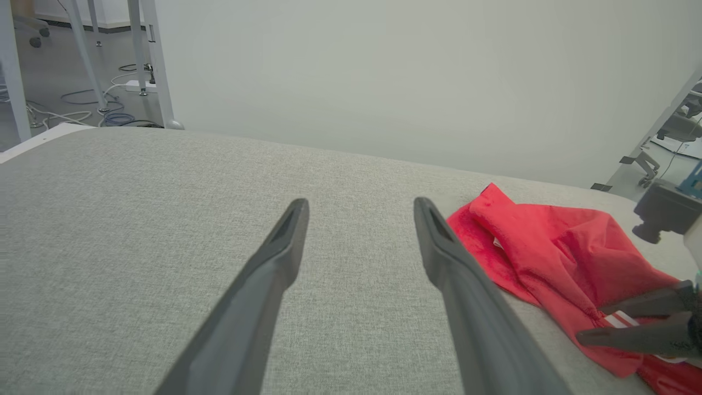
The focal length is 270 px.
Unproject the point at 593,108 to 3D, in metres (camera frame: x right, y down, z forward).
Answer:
(0.564, -0.182, 0.597)

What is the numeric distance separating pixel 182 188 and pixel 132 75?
5.676 feet

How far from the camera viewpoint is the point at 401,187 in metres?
0.359

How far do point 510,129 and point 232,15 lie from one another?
65.3 cm

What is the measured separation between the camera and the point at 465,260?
7.3 centimetres

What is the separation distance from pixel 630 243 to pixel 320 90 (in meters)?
0.558

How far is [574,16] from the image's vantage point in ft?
1.623

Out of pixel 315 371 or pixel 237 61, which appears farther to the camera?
pixel 237 61

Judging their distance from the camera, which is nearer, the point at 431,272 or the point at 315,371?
the point at 431,272

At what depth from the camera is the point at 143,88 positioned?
4.280 feet

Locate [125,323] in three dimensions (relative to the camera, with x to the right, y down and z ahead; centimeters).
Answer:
(-14.5, 8.8, 16.7)

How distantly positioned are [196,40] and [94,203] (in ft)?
1.467

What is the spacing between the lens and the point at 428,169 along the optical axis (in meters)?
0.435

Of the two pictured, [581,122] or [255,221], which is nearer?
[255,221]

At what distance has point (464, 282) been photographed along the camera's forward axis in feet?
0.222

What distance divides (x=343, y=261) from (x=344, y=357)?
7.8 cm

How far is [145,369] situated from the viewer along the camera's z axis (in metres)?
0.151

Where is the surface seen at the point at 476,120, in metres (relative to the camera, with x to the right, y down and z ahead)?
(0.297, -0.156, 0.625)

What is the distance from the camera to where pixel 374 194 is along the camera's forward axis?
33.2cm

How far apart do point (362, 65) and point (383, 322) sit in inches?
20.04

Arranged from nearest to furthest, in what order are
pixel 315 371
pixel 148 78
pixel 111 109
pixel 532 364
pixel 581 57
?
pixel 532 364 → pixel 315 371 → pixel 581 57 → pixel 111 109 → pixel 148 78

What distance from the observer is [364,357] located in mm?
178

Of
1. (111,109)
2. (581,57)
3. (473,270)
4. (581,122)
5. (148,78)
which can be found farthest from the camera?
(148,78)
